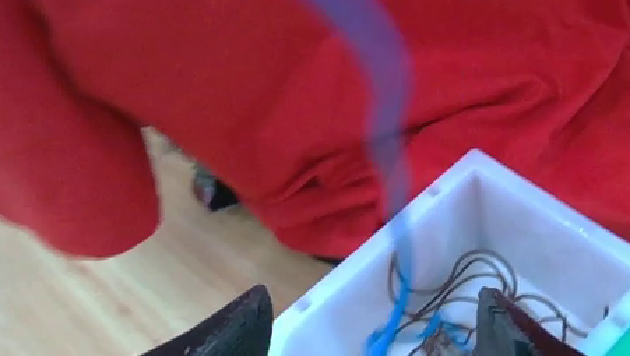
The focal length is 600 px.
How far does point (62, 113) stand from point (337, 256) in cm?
16.9

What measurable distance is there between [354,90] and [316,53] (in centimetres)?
3.2

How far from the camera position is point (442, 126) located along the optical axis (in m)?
0.353

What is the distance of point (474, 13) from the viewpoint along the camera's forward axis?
13.52 inches

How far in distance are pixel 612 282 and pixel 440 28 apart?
17.2 centimetres

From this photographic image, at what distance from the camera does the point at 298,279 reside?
1.280 feet

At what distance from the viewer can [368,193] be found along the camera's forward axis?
0.345m

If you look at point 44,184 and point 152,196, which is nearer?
point 44,184

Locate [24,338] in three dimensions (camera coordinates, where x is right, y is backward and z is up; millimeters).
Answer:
(-191, -421, -108)

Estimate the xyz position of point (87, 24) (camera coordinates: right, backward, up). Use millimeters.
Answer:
(-83, -242, 57)

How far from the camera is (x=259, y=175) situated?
346mm

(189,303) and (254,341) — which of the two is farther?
(189,303)

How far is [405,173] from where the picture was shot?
0.330m

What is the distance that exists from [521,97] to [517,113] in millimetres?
13

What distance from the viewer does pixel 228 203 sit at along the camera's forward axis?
1.373 ft

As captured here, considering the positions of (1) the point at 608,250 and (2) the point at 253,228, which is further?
(2) the point at 253,228

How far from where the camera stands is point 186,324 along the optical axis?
1.287 feet

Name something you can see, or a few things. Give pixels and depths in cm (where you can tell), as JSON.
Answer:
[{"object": "white bin", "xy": [595, 263], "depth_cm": 26.5}, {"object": "dark brown cables", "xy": [449, 353]}]
